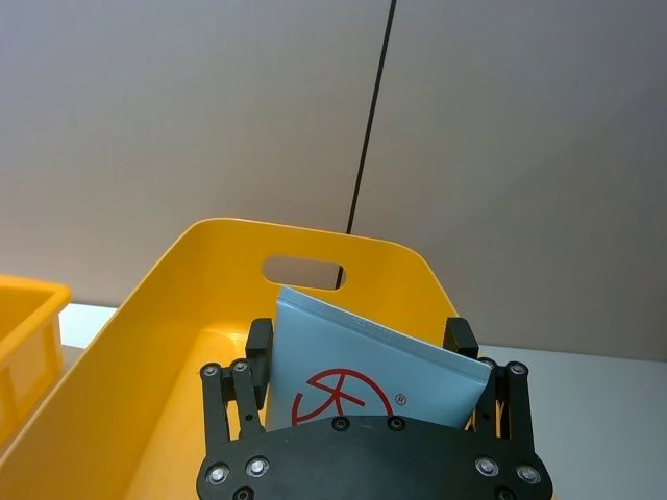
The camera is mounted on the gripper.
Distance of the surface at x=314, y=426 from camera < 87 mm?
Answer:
No.
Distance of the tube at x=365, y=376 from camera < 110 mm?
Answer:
No.
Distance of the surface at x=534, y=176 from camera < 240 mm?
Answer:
No.
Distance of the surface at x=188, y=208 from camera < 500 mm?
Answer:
Yes.
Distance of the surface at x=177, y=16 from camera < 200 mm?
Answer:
No.
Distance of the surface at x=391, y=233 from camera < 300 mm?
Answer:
No.
